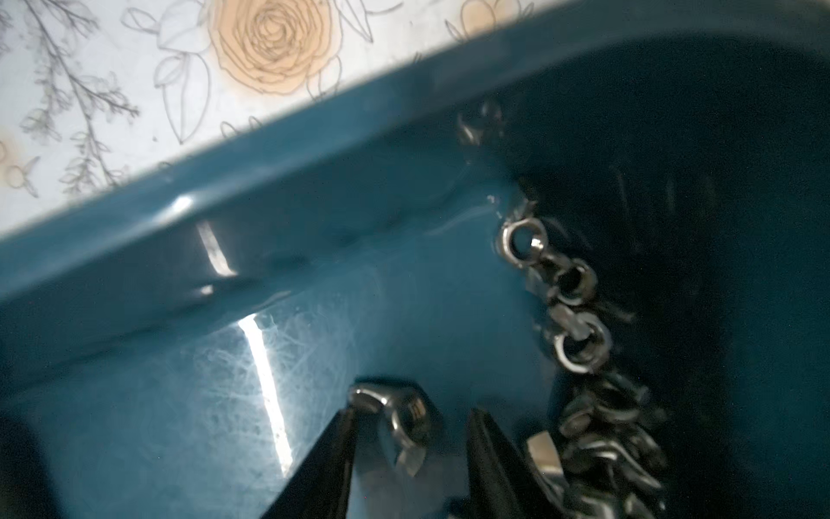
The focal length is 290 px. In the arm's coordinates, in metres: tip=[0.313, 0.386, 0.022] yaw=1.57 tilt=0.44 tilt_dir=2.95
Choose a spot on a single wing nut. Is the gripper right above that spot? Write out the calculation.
Single wing nut: at (405, 417)
Where the gripper would land: (412, 425)
Gap right in the image ≈ -0.003 m
Gap up in the image ≈ 0.003 m
Image right, in the arm's axes = (cos(yaw), sin(yaw)) = (cos(1.57), sin(1.57)) = (0.001, 1.000)
Image up, in the arm's axes = (-sin(yaw), cos(yaw)) = (-1.000, 0.001)
Move = gap right × image right + gap up × image up = -0.003 × (0.001, 1.000) + 0.003 × (-1.000, 0.001) = (-0.003, -0.003) m
Target = tip + move = (0.313, 0.386) + (-0.003, -0.003) = (0.310, 0.383) m
Length of the move = √((-0.003)² + (-0.003)²) = 0.004 m
Lined up (within 0.02 m)? 0.004 < 0.02, so yes
